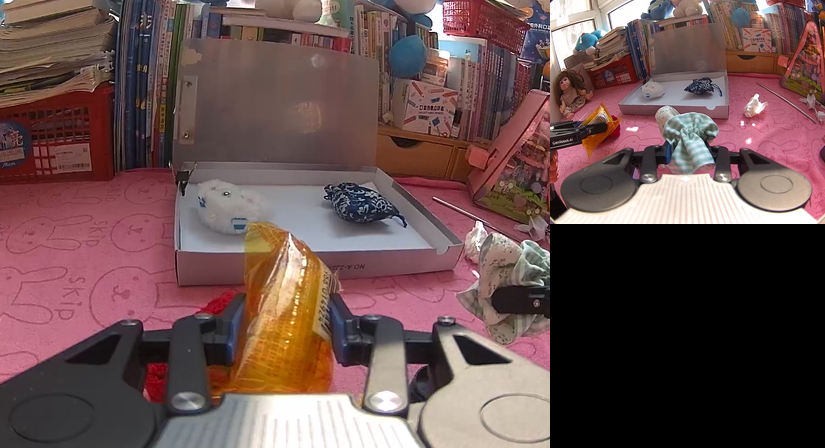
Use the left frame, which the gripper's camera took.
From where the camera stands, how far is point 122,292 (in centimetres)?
25.6

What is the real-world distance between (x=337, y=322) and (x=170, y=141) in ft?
1.43

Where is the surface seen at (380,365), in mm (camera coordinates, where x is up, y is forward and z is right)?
(-34, 74, 25)

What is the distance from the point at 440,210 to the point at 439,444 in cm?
50.9

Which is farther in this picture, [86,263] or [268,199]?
[268,199]

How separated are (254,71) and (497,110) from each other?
0.56 meters

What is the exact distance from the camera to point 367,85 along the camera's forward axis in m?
0.49

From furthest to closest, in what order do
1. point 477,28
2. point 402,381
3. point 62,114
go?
point 477,28, point 62,114, point 402,381

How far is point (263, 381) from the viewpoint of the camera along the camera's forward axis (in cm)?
10.5

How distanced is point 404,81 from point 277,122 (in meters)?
0.26

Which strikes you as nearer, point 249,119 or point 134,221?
point 134,221

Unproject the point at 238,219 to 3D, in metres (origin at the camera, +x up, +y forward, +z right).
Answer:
(0.005, 0.337, -0.037)

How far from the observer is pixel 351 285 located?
0.988ft

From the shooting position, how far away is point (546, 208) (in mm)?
465

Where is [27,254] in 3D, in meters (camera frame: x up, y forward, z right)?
(-0.031, 0.276, -0.256)

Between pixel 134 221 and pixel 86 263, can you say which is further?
pixel 134 221

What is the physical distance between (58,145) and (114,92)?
116mm

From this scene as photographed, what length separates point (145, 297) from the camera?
0.843 feet

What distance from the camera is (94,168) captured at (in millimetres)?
441

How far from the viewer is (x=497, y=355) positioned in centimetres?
7.0

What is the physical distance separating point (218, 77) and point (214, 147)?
0.10 metres

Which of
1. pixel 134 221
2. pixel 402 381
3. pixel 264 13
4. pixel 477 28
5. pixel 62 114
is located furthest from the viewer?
pixel 477 28

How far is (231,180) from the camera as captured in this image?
0.47m
